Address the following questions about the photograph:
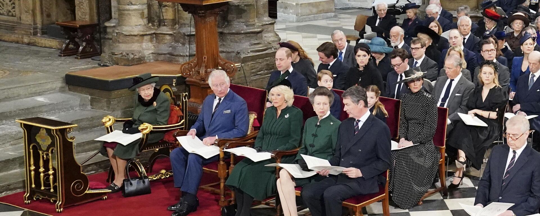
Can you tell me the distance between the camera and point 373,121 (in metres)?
5.03

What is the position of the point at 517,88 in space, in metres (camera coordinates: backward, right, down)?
(-6.75, 2.46, -0.19)

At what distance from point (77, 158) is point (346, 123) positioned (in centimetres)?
301

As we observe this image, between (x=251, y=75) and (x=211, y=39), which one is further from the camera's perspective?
(x=251, y=75)

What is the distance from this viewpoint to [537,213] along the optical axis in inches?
168

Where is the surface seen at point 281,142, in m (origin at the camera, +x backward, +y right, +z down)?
(-5.60, 0.10, 0.28)

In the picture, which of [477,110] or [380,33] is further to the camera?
[380,33]

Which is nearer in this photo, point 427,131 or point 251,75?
point 427,131

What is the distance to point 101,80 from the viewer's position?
7.66m

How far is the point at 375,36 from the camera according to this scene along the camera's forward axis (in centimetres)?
1035

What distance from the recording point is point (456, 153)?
6.48 metres

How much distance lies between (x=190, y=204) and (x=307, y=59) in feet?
8.35

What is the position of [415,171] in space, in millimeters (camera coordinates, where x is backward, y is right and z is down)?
(-5750, 1230, 537)

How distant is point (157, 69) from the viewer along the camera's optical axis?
330 inches

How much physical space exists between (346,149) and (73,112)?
379 cm

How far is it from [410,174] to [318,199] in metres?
1.11

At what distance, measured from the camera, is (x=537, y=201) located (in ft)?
14.2

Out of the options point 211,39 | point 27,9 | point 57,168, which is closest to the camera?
point 57,168

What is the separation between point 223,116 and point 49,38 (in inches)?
223

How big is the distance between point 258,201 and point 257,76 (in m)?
3.22

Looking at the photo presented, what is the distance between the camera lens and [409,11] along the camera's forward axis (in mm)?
9984

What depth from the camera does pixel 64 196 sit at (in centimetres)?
571

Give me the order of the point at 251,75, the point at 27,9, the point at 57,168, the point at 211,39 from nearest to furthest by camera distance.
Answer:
the point at 57,168
the point at 211,39
the point at 251,75
the point at 27,9
